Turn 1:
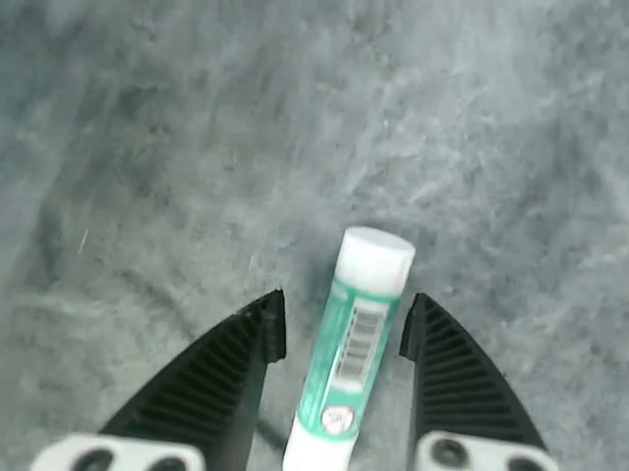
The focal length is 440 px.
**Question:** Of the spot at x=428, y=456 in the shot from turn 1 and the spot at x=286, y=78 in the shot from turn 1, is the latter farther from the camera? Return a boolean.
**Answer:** true

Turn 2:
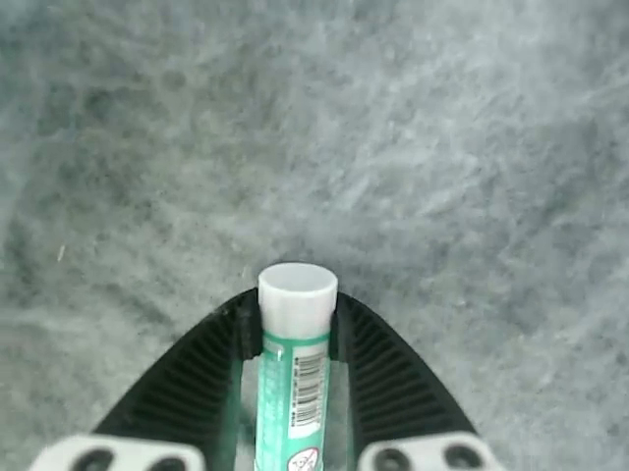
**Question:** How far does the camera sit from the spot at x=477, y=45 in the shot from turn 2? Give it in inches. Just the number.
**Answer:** 3.9

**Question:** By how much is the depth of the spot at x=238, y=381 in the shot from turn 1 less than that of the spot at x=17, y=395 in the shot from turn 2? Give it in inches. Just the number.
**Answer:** 1.4

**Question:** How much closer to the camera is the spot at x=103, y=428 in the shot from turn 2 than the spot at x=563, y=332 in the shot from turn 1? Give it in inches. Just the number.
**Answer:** 2.3

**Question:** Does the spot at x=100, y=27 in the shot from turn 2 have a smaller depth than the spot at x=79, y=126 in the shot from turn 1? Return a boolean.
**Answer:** true

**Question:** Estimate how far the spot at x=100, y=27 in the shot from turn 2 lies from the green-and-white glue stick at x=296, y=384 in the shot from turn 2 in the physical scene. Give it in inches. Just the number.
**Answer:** 3.8

